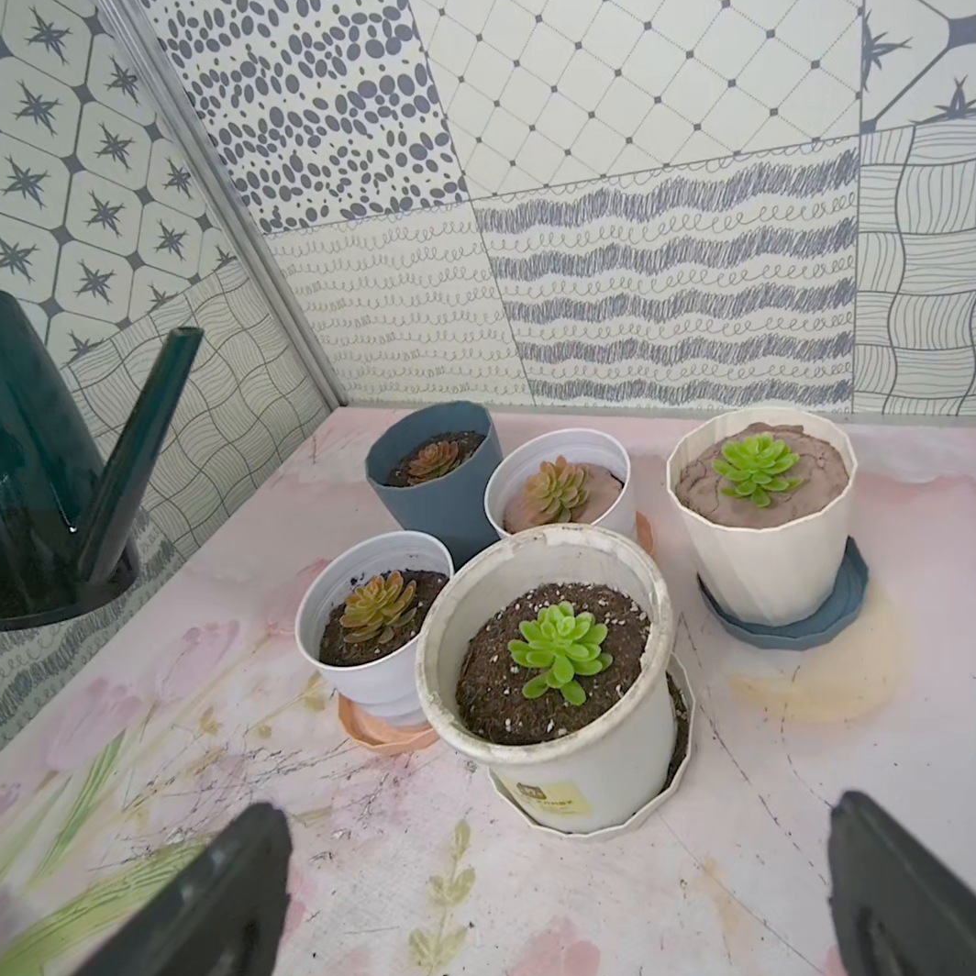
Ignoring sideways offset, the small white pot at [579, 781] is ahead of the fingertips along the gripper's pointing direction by 0.187m.
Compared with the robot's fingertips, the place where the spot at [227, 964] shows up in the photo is lower.
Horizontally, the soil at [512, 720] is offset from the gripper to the left.
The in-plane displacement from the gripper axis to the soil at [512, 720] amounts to 0.026m to the left and 0.212m down.
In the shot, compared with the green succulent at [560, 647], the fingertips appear lower.
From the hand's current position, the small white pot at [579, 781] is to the right.
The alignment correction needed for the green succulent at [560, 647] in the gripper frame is 0.005m to the right and 0.177m down.
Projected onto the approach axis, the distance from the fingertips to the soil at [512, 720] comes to 0.219m.
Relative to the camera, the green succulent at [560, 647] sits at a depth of 0.391m.
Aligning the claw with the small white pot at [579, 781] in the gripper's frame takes 0.015m to the right and 0.223m down.
